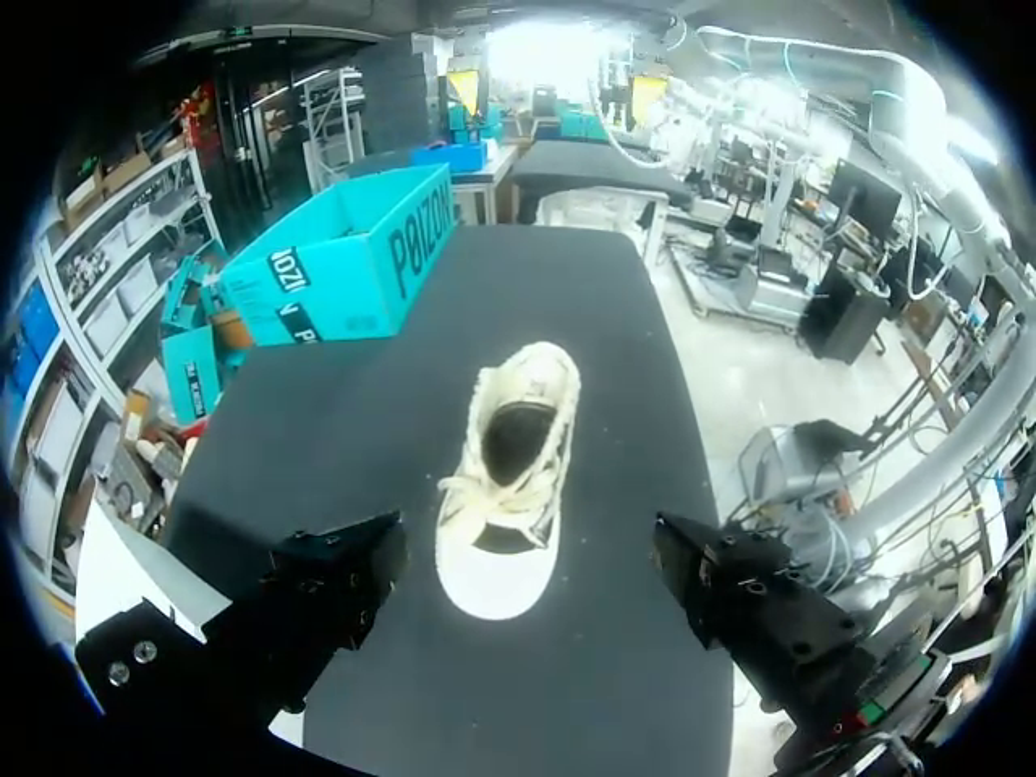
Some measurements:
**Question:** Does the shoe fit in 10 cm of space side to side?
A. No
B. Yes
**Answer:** B. Yes

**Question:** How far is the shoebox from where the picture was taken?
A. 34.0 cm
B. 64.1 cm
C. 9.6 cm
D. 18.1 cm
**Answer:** A. 34.0 cm

